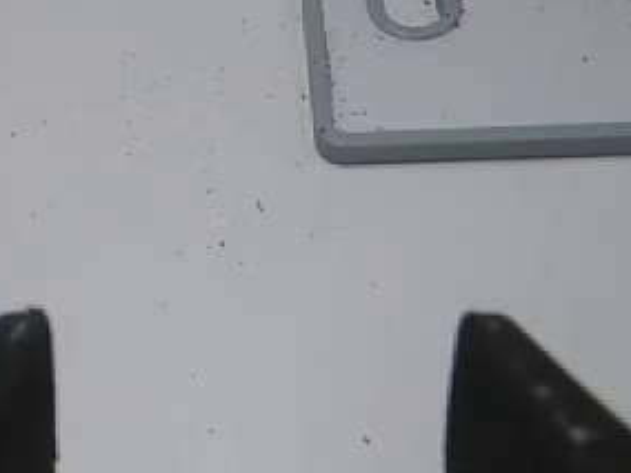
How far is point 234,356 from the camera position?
382mm

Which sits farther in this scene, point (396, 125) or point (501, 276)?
point (396, 125)

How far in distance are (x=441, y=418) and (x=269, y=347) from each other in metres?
0.061

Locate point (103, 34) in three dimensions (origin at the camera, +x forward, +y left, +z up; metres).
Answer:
(0.466, 0.093, 0.088)

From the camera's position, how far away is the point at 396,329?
0.390 meters

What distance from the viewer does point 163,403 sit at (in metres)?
0.372

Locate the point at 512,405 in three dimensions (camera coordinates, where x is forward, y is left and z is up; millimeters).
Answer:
(100, -17, -14)

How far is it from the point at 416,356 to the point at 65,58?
0.197 m

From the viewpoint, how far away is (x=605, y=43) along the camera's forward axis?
46.2 centimetres

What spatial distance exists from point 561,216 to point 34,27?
23.6 centimetres

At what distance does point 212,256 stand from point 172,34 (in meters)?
0.116

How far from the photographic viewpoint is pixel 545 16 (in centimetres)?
47.0

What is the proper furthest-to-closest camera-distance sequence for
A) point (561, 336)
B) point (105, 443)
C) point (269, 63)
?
point (269, 63), point (561, 336), point (105, 443)

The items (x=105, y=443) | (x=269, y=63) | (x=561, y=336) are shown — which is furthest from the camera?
(x=269, y=63)

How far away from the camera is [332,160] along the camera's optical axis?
1.413 feet

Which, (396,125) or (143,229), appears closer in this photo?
(143,229)

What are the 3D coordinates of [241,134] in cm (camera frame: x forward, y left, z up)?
(43.6, 3.0, 4.1)

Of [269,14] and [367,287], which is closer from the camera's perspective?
[367,287]

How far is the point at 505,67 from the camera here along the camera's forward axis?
0.453 meters

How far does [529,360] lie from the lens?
108 millimetres

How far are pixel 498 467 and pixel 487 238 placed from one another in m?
0.311

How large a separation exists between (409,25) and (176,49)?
10.1 centimetres

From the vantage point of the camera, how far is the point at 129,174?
424 mm
